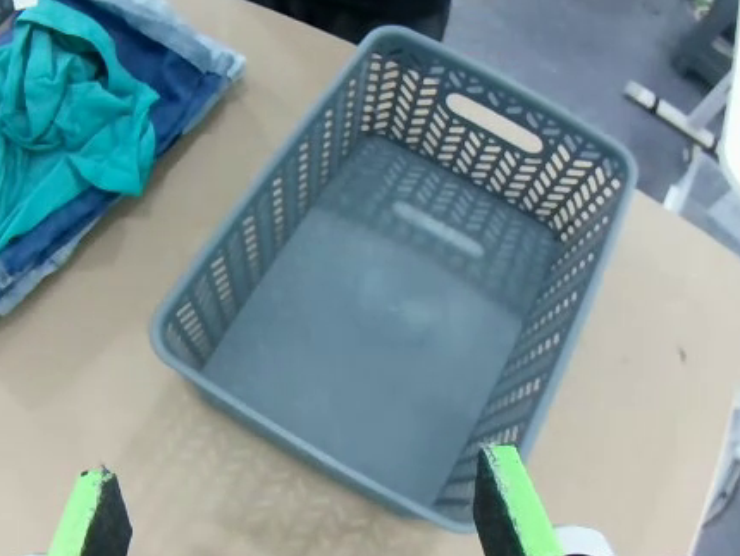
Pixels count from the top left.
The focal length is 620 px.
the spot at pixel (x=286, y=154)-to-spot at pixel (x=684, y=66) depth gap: 1542 millimetres
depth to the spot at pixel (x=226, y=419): 443 millimetres
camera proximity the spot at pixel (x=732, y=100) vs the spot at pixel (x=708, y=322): The spot at pixel (x=708, y=322)
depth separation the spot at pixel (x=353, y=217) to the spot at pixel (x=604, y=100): 1324 millimetres
